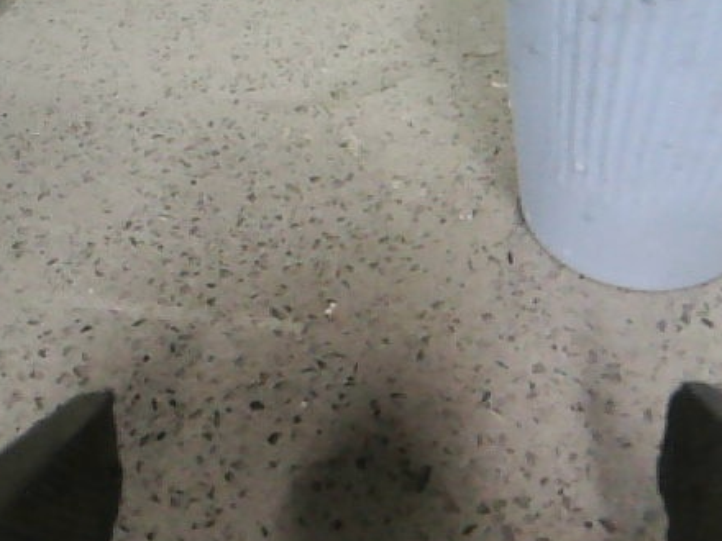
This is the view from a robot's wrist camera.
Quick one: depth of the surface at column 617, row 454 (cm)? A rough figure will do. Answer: I'd estimate 16 centimeters.
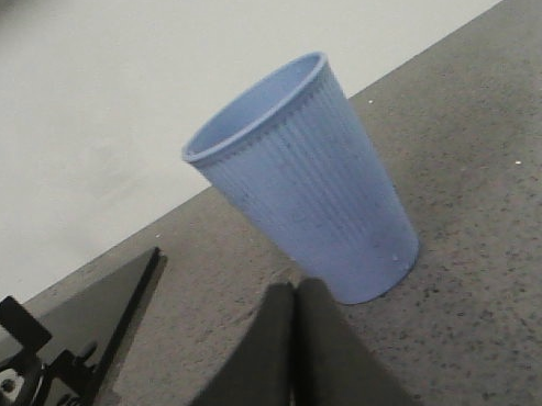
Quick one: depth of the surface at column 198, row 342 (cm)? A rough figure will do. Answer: I'd estimate 34 centimeters.
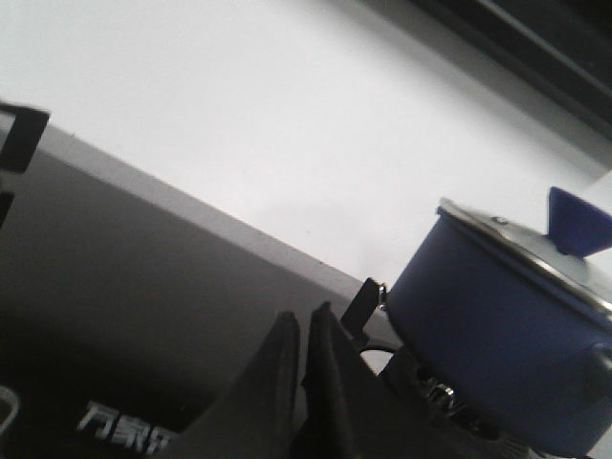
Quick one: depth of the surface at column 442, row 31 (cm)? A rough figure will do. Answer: I'd estimate 52 centimeters.
